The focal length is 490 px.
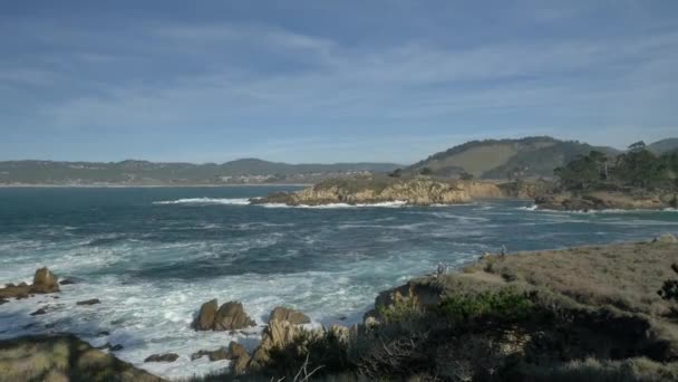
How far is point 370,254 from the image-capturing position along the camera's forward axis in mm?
39469

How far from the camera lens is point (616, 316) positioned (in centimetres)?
1297

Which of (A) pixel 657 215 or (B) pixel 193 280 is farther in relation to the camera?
(A) pixel 657 215

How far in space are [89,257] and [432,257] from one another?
26.4 meters

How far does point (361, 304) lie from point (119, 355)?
10.8 metres

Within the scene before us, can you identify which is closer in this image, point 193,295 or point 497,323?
point 497,323

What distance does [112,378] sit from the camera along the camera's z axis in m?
8.97

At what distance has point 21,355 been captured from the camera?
11.7 m

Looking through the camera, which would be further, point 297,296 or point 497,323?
point 297,296

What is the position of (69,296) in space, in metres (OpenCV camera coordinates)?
(-14.40, 5.63, 26.31)

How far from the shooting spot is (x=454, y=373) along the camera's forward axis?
25.7 feet

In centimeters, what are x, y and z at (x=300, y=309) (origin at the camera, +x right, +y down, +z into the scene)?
(-180, 556, 2305)

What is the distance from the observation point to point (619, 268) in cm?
2272

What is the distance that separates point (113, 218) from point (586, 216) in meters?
71.5

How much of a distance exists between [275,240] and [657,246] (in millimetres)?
31369

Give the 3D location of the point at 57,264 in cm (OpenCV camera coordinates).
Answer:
(-2011, 522, 3516)

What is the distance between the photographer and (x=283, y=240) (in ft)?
157

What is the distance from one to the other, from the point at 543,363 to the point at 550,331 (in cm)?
175

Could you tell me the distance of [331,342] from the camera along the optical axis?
10.6 m

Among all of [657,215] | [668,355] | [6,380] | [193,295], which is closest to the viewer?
[6,380]

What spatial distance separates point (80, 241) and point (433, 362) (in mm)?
47039

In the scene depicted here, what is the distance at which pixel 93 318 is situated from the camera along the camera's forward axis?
22141mm

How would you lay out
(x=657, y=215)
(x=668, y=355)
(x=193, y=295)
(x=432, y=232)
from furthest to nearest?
(x=657, y=215)
(x=432, y=232)
(x=193, y=295)
(x=668, y=355)
